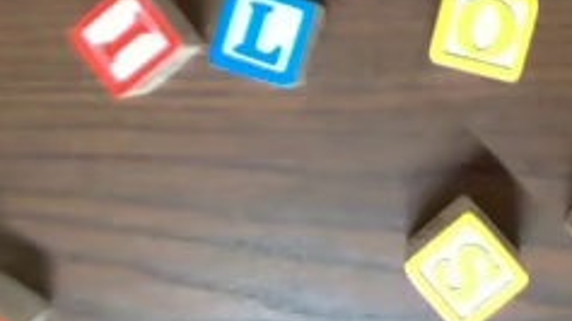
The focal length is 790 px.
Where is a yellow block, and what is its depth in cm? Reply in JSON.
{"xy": [486, 20], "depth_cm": 25.2}
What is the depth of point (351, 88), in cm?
28.9
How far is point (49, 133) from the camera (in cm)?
30.6
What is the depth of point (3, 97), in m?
0.309
